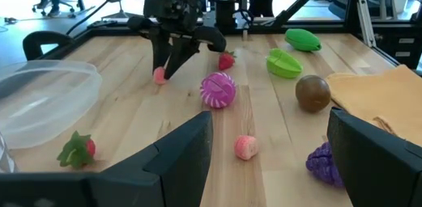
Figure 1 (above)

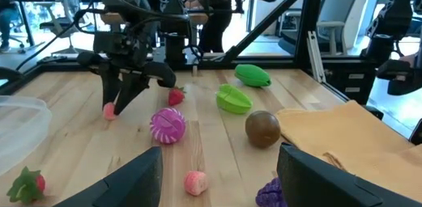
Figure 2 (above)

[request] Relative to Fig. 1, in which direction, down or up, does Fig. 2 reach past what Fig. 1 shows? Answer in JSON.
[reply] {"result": "up"}
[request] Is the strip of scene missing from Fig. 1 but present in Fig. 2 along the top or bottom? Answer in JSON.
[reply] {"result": "top"}
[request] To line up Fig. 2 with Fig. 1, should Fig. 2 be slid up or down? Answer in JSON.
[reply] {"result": "up"}
